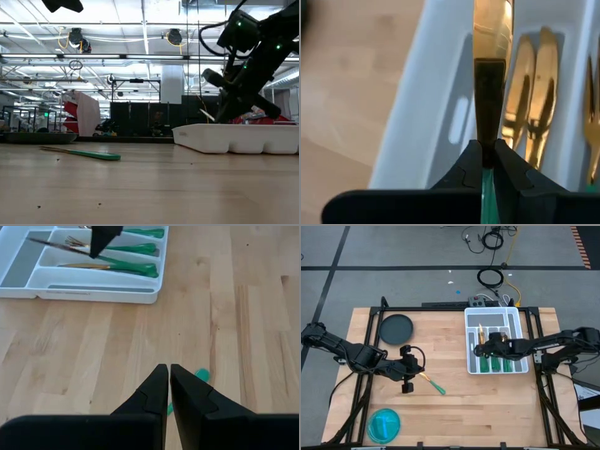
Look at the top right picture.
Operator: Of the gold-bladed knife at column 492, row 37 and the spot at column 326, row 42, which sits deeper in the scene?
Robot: the spot at column 326, row 42
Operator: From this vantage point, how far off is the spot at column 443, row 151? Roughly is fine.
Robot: 18 cm
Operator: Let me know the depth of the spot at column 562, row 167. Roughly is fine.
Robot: 13 cm
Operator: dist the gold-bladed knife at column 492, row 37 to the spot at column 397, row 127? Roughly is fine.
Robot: 11 cm
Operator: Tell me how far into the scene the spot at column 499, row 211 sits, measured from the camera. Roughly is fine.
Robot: 8 cm
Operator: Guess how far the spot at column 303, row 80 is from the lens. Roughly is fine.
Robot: 34 cm
